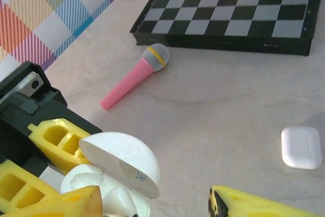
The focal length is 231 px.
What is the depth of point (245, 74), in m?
0.41
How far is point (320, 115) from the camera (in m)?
0.33
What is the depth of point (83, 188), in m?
0.09
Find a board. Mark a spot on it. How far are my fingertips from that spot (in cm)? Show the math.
Where the fingertips would meet: at (154, 197), depth ~ 9.3 cm
Board: at (230, 4), depth ~ 45.7 cm
Ahead = object depth - fingertip depth = 45.7 - 9.3 = 36.4 cm
Right of the fingertips ~ 15.7 cm
Down from the fingertips ~ -24.7 cm
Total distance = sqrt(ahead**2 + right**2 + down**2) = sqrt(36.4**2 + 15.7**2 + (-24.7)**2) = 46.7 cm
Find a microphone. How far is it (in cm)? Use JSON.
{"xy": [133, 77], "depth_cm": 46.8}
